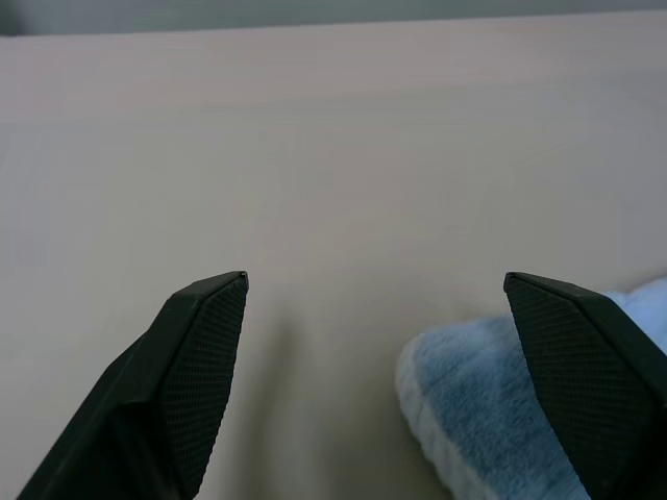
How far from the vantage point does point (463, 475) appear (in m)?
0.096

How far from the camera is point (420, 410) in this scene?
10.8 cm

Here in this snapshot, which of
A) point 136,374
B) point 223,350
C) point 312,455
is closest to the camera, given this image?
point 136,374

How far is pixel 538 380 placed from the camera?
0.087 metres

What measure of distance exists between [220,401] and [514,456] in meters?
0.068

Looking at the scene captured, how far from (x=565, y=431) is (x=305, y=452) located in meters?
0.068

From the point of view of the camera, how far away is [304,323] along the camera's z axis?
0.460 ft

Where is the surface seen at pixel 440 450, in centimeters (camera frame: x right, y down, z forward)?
(2.6, 5.0, 10.1)

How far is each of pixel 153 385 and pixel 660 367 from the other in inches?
2.95

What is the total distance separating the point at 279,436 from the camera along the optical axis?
0.118 metres

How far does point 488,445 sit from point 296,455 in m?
0.052

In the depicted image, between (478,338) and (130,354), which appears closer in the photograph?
(130,354)

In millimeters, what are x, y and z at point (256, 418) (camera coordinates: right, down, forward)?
(-23, 50, 122)

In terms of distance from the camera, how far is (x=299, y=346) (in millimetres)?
136

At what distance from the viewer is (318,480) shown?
11.0 centimetres

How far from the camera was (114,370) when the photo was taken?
0.208 ft

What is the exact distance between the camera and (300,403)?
0.409 ft

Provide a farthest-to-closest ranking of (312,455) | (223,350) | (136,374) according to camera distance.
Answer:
(312,455), (223,350), (136,374)

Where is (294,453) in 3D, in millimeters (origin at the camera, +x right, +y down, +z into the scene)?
(-11, 57, 115)

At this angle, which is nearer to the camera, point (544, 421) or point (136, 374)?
point (136, 374)

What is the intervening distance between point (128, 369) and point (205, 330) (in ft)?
0.050
